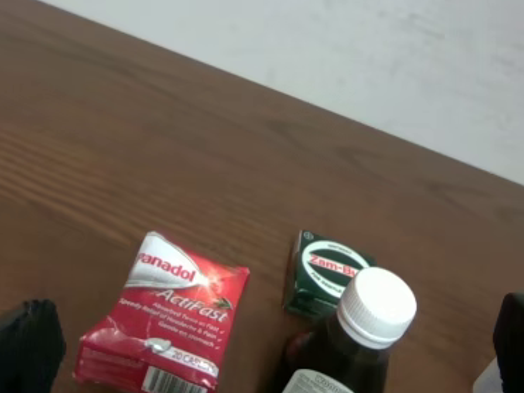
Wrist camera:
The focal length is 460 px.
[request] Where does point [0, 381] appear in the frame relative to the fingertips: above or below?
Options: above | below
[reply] below
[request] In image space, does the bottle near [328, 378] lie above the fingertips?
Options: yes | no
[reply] no
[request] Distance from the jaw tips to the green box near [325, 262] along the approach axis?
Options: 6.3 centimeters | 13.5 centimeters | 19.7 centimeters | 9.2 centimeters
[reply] 19.7 centimeters
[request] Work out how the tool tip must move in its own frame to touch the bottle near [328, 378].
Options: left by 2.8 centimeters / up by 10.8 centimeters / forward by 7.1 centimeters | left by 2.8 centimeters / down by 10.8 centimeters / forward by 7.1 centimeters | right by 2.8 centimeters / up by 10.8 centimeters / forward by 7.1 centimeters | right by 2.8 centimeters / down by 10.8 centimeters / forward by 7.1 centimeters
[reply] right by 2.8 centimeters / down by 10.8 centimeters / forward by 7.1 centimeters
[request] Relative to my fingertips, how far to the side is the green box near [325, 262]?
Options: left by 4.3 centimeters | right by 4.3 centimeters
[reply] right by 4.3 centimeters
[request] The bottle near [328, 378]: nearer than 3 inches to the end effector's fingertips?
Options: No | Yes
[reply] No
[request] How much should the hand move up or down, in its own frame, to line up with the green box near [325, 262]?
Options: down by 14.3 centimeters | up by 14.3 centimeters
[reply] down by 14.3 centimeters
